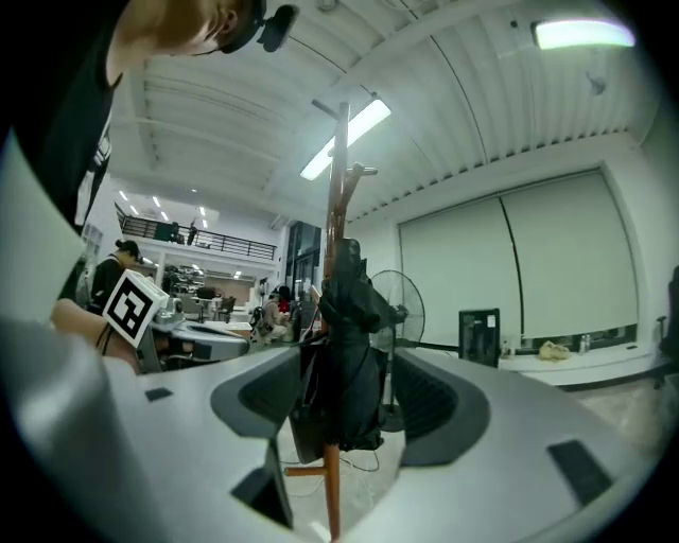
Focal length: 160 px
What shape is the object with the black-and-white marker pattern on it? A cube
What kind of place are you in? A large indoor workspace
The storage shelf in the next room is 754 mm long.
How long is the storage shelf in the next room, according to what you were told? The storage shelf in the next room is 754 mm long.
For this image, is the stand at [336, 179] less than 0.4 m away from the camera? yes
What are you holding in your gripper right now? I don't appear to be holding anything.
